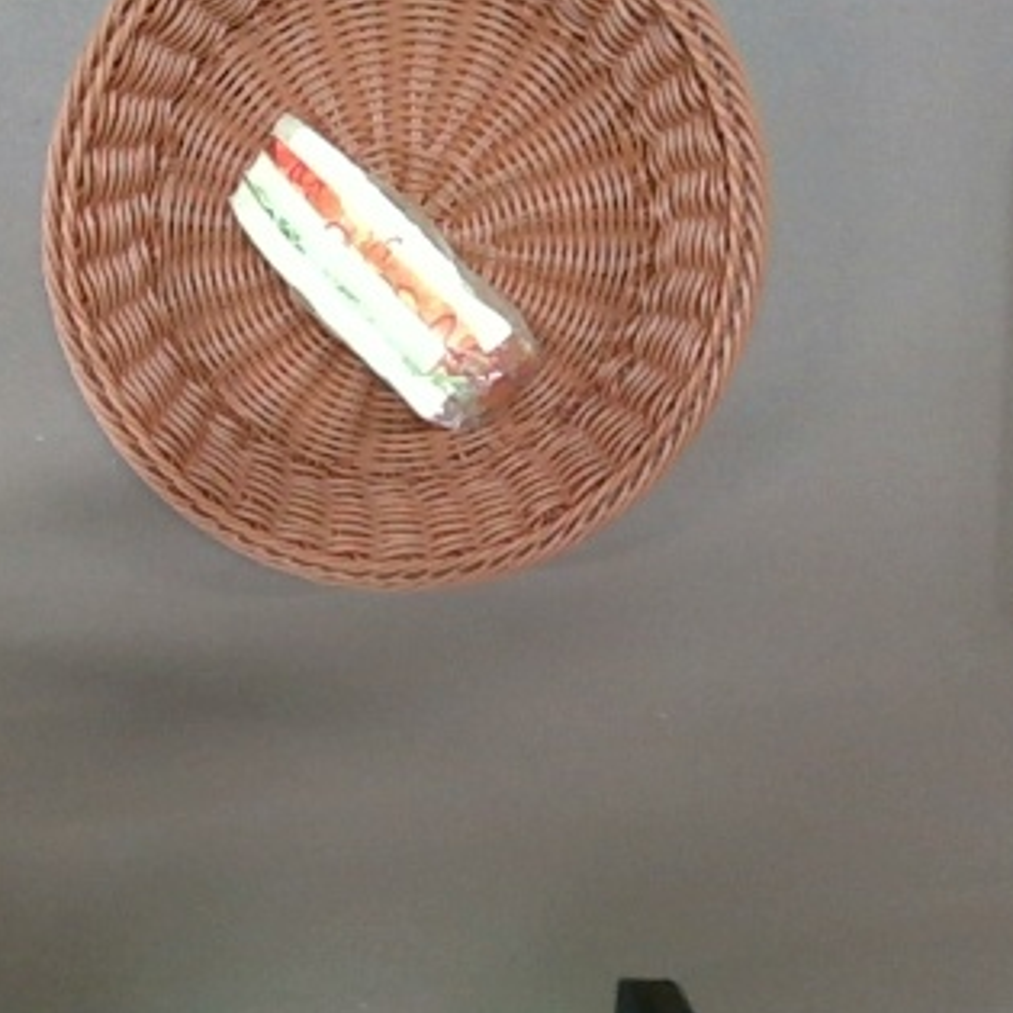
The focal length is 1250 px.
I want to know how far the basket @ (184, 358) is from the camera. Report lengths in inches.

The basket @ (184, 358) sits about 22.1 inches away.

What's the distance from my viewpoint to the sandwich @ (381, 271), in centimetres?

The sandwich @ (381, 271) sits about 46.7 centimetres away.

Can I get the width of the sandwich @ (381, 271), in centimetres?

The sandwich @ (381, 271): about 5.2 centimetres.

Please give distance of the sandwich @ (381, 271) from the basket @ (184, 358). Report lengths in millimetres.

They're about 128 millimetres apart.

